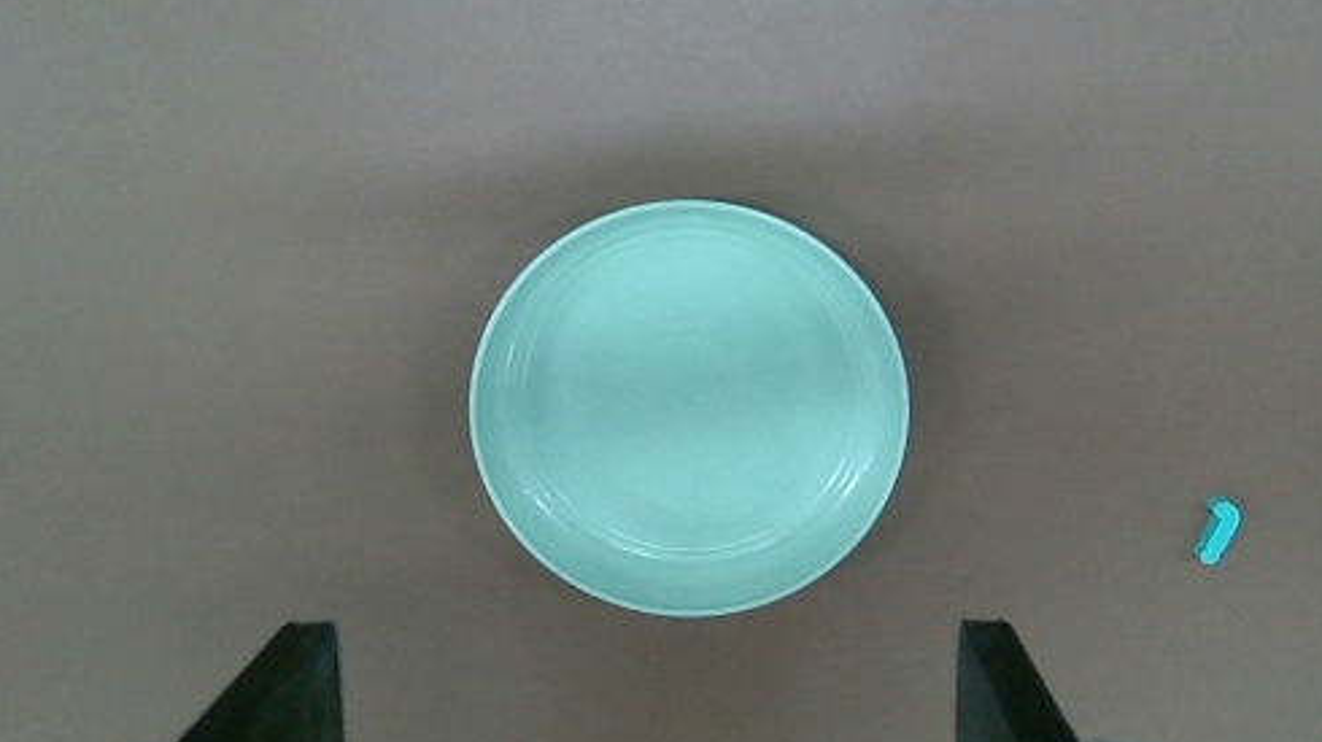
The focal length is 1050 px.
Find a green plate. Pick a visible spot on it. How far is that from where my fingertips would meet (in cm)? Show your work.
Where the fingertips would meet: at (652, 644), depth ≈ 16.4 cm
Green plate: at (689, 387), depth ≈ 49.3 cm
Ahead = object depth − fingertip depth = 49.3 − 16.4 = 32.9 cm
Right of the fingertips ≈ -0.3 cm
Down from the fingertips ≈ 0.3 cm
Total distance = √(ahead² + right² + down²) = √(32.9² + (-0.3)² + 0.3²) = 32.9 cm
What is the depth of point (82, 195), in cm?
47.9
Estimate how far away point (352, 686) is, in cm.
52.8
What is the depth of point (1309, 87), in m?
0.47
